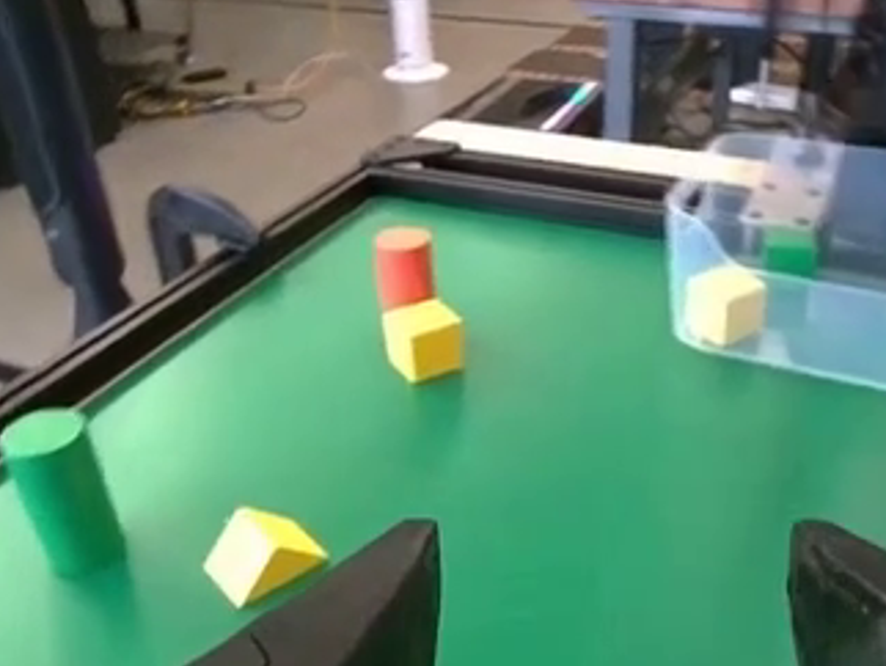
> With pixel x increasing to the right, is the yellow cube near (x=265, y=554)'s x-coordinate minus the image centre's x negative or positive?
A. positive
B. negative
B. negative
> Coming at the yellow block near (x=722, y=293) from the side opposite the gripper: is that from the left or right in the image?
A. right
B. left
A. right
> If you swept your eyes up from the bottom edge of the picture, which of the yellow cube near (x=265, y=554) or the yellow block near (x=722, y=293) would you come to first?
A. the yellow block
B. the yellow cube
B. the yellow cube
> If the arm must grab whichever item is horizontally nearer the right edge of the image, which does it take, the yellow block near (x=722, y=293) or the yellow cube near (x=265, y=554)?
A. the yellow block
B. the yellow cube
A. the yellow block
